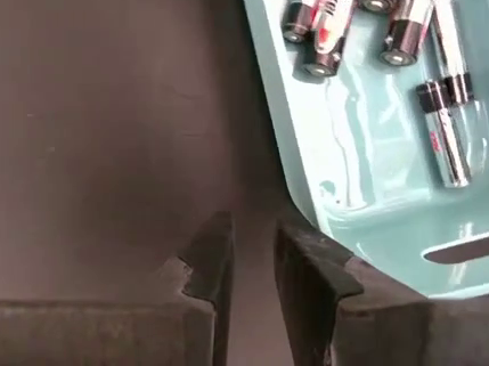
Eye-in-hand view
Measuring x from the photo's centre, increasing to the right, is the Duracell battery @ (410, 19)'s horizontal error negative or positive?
positive
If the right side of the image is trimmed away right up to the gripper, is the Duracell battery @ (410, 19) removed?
yes
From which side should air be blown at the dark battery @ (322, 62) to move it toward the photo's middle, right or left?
right
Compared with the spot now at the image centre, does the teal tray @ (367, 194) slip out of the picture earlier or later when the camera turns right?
later
